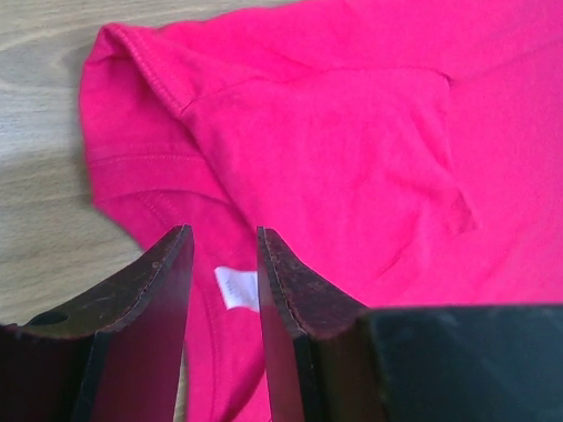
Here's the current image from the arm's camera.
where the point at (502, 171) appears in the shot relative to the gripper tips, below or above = above
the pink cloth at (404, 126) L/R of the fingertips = right
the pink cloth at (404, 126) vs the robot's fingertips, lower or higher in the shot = higher
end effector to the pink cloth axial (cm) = 14.0
